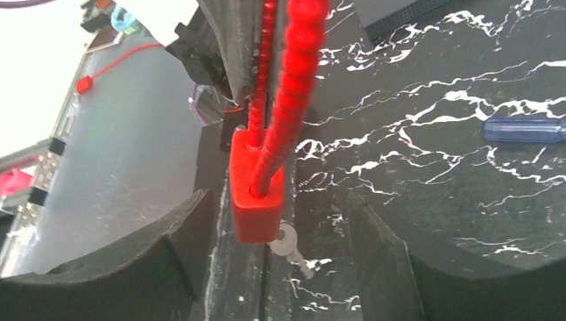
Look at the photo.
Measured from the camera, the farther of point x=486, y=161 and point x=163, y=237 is point x=486, y=161.
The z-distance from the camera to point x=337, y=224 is 388 mm.
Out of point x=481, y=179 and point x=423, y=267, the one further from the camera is point x=481, y=179.
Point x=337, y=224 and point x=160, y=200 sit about 278 mm from each other.
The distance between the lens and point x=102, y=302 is 70 mm.
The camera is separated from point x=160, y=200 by 545 mm.
